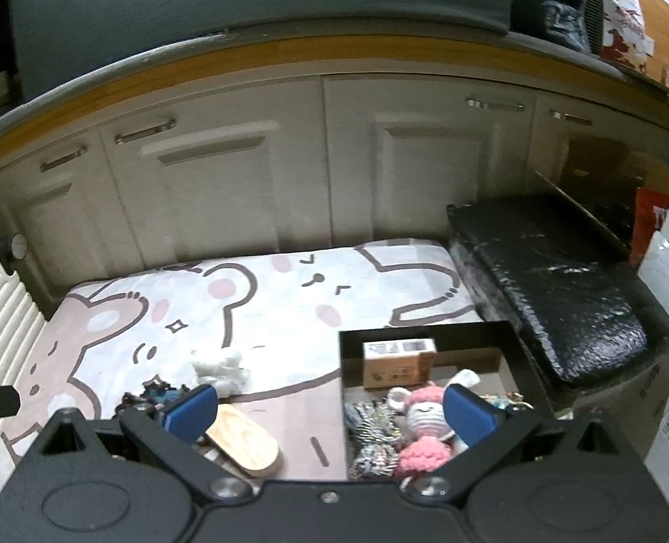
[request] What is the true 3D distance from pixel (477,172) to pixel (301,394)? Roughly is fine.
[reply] ~46 centimeters
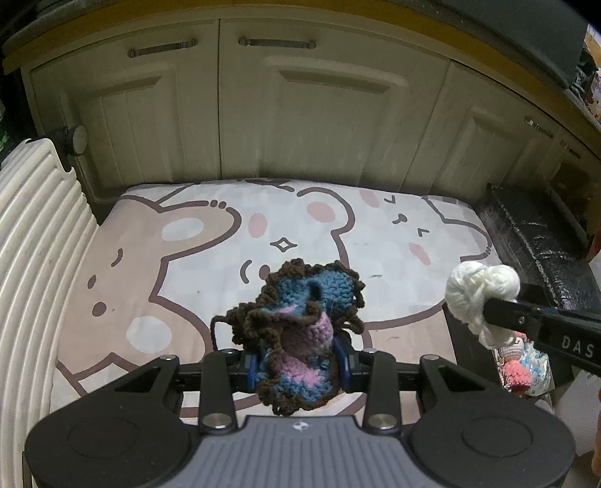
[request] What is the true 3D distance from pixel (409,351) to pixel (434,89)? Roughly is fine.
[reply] ~42 centimeters
